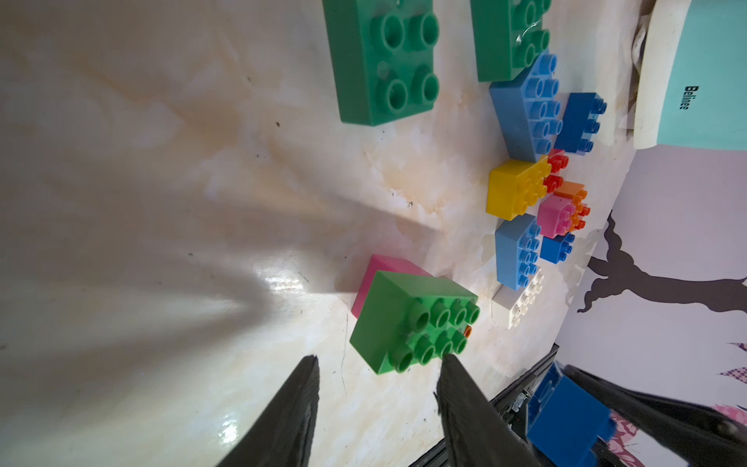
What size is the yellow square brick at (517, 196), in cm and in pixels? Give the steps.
Physical size ≈ 3.6 cm
Endpoints: (516, 216), (521, 161)
Size in the image = √((521 - 516)² + (216 - 161)²) = 55 px
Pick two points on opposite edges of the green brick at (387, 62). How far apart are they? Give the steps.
Physical size ≈ 3.4 cm
Endpoints: (332, 62), (432, 62)
Size in the image = 432 - 332 = 100 px
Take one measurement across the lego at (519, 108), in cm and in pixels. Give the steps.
Physical size ≈ 4.1 cm
Endpoints: (495, 111), (560, 105)
Size in the image = √((560 - 495)² + (111 - 105)²) = 65 px
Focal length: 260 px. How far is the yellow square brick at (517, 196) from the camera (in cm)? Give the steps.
Depth = focal length × physical size / size in the image = 260 × 3.6 / 55 = 17.0 cm
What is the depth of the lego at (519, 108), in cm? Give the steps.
Depth = focal length × physical size / size in the image = 260 × 4.1 / 65 = 16.4 cm
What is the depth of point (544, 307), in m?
0.427
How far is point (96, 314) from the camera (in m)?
0.069
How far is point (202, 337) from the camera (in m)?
0.088
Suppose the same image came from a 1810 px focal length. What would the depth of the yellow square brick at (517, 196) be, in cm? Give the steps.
Depth = focal length × physical size / size in the image = 1810 × 3.6 / 55 = 118.5 cm
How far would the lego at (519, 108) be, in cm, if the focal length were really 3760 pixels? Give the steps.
Depth = focal length × physical size / size in the image = 3760 × 4.1 / 65 = 237.2 cm
